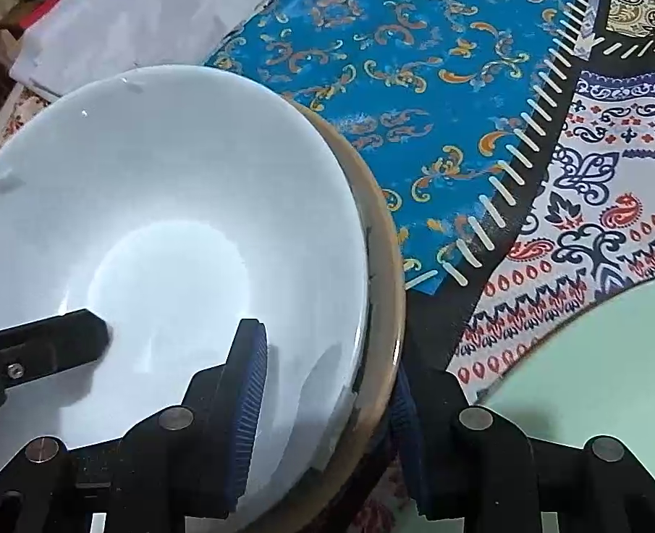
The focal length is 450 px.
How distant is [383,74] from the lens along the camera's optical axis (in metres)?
0.195

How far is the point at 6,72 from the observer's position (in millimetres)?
1104

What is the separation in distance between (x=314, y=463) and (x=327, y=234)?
54 millimetres

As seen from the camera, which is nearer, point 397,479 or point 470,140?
point 397,479

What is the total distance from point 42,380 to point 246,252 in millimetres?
91

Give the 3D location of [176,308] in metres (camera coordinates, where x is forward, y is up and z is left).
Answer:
(0.146, -0.015, 0.051)

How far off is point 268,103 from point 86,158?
0.075 metres

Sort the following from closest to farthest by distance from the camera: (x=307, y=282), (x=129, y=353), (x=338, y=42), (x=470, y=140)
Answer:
1. (x=307, y=282)
2. (x=129, y=353)
3. (x=470, y=140)
4. (x=338, y=42)

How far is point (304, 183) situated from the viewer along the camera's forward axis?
0.116 m

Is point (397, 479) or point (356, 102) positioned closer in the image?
point (397, 479)

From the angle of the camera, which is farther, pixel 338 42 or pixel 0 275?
pixel 338 42

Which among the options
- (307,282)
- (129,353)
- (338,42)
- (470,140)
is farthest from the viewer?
(338,42)

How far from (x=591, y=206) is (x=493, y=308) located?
57mm

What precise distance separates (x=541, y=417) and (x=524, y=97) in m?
0.142

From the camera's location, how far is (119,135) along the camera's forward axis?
0.456ft

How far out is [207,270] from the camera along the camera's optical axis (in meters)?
0.148

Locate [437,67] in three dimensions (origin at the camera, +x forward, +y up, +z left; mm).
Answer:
(192, 93, -53)

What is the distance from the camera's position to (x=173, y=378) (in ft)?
0.457

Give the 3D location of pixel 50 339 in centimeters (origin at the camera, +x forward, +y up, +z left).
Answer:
(12.3, -2.5, 8.9)

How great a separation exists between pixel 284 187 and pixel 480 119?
10.0 centimetres

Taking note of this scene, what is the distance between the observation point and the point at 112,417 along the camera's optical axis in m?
0.138

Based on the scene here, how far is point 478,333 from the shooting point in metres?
0.137

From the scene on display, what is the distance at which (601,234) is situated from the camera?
0.450 feet
